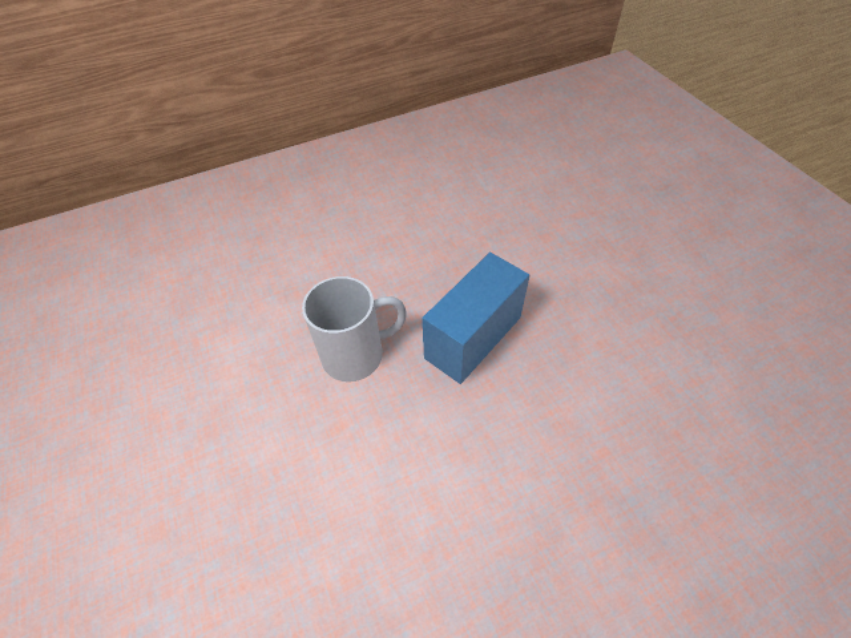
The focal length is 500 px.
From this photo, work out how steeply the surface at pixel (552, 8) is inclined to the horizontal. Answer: 90°.
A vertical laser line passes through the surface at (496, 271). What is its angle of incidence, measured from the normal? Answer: 0°.
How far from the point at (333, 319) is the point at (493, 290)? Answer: 0.203 m.
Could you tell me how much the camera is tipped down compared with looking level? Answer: 54°.
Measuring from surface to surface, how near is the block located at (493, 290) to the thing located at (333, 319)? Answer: 0.034 m.
